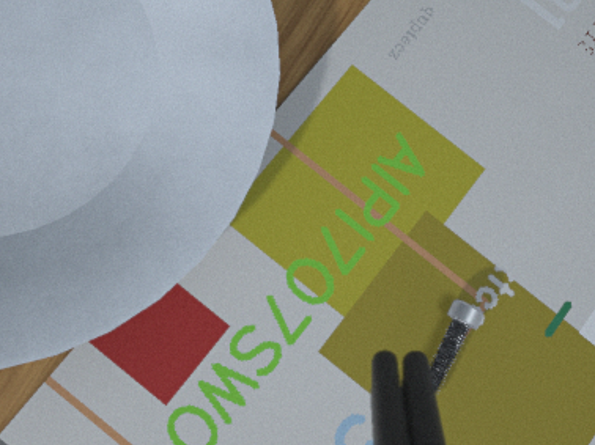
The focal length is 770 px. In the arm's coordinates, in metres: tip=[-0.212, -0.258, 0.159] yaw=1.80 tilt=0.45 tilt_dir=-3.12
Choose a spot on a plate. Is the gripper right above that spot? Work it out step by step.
Plate: at (5, 80)
Going straight down, the gripper lands at: (329, 348)
Gap right in the image ≈ -0.126 m
Gap up in the image ≈ 0.099 m
Image right, in the arm's axes = (cos(yaw), sin(yaw)) = (cos(1.80), sin(1.80)) = (-0.227, 0.974)
Image up, in the arm's axes = (-sin(yaw), cos(yaw)) = (-0.974, -0.227)
Move = gap right × image right + gap up × image up = -0.126 × (-0.227, 0.974) + 0.099 × (-0.974, -0.227) = (-0.068, -0.145) m
Goal = tip + move = (-0.212, -0.258) + (-0.068, -0.145) = (-0.280, -0.403) m
Length of the move = √((-0.068)² + (-0.145)²) = 0.160 m
Lined up (within 0.02 m)? 0.160 ≥ 0.02, so no
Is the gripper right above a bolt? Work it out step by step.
Bolt: at (454, 338)
Going straight down, the gripper lands at: (329, 348)
Gap right in the image ≈ 0.045 m
Gap up in the image ≈ 0.004 m
Image right, in the arm's axes = (cos(yaw), sin(yaw)) = (cos(1.80), sin(1.80)) = (-0.227, 0.974)
Image up, in the arm's axes = (-sin(yaw), cos(yaw)) = (-0.974, -0.227)
Move = gap right × image right + gap up × image up = 0.045 × (-0.227, 0.974) + 0.004 × (-0.974, -0.227) = (-0.014, 0.043) m
Goal = tip + move = (-0.212, -0.258) + (-0.014, 0.043) = (-0.226, -0.215) m
Length of the move = √((-0.014)² + 0.043²) = 0.045 m
Lined up (within 0.02 m)? 0.045 ≥ 0.02, so no
